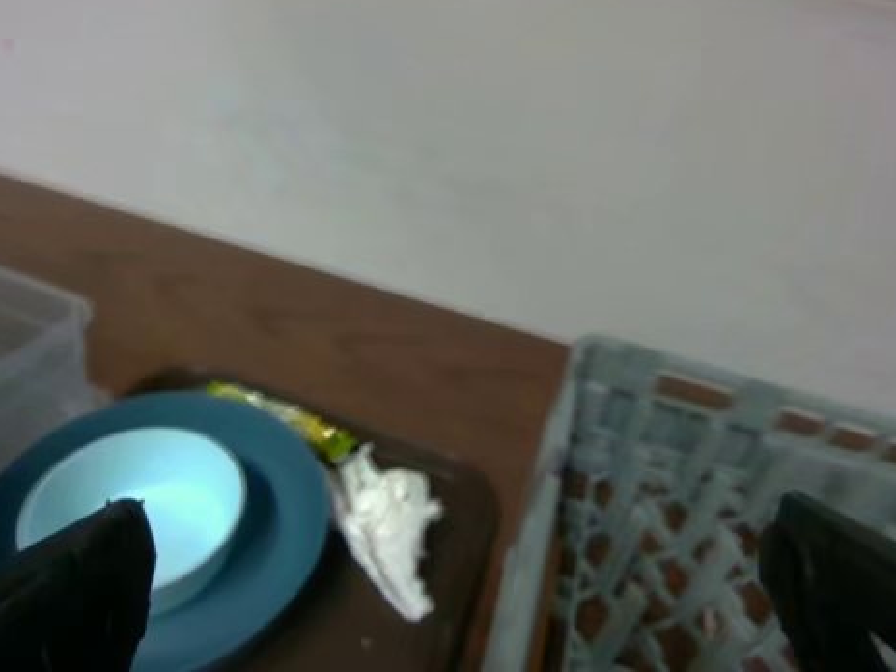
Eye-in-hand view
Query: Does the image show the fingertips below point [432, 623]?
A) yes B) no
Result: B
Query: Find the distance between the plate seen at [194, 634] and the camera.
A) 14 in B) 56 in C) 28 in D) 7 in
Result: A
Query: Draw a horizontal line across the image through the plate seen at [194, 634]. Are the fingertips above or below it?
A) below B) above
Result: B
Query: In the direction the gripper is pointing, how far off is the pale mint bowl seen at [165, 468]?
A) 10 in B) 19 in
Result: A
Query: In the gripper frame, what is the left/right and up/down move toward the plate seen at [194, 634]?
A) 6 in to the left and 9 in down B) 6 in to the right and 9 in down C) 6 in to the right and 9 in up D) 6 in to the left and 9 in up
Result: A
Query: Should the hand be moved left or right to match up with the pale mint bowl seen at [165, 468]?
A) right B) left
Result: B
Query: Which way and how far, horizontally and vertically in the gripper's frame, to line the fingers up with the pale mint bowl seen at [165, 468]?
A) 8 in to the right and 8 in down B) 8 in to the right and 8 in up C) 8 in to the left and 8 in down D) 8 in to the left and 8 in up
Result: C
